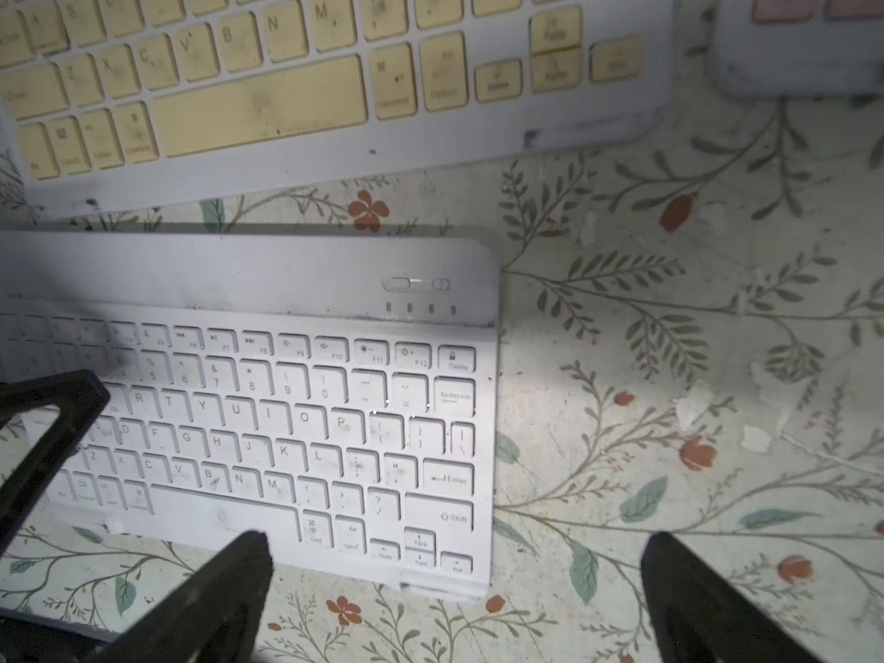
What's the move from fingertips to the yellow keypad at (444, 48), per gripper axis (inches)? Tell me briefly.
=> Approximately 0.2 inches to the left, 4.3 inches up and 3.0 inches forward.
